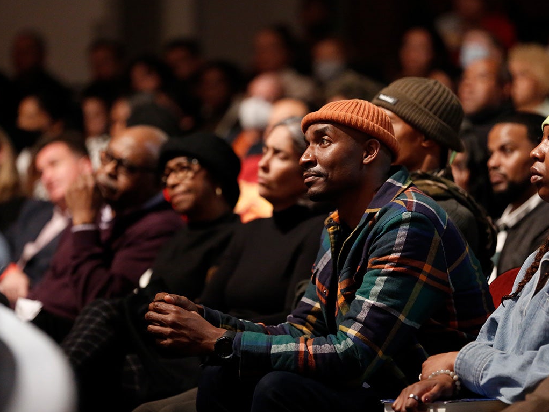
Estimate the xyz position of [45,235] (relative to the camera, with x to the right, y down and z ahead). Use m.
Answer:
(-1.51, 0.20, 12.80)

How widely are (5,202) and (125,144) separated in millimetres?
3002

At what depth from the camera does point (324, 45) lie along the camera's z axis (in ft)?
60.8

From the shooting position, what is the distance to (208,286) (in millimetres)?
9394

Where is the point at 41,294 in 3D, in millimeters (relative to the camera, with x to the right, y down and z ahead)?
(-1301, 494, 10880)

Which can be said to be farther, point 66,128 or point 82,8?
point 82,8

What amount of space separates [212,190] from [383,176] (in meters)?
3.13

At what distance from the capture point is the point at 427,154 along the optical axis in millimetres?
8963

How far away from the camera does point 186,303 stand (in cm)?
682

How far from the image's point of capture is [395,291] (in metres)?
6.44

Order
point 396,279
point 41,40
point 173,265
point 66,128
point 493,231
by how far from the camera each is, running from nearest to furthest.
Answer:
point 396,279 < point 493,231 < point 173,265 < point 66,128 < point 41,40

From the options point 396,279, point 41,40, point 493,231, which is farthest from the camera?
point 41,40

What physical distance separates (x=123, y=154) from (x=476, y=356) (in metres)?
5.50

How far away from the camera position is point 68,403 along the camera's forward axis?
15.1ft

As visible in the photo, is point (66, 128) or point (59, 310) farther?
point (66, 128)

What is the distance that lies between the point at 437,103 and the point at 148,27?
14.9 metres

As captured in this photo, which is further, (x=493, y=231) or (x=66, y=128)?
(x=66, y=128)

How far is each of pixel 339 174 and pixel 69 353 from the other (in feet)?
7.58

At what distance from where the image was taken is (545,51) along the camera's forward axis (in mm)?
15238

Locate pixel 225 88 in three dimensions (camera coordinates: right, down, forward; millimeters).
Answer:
(-464, -1114, 18440)

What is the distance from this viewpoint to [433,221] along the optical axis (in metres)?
6.65

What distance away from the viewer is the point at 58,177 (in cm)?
1319

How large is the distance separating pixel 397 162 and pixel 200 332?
94.5 inches
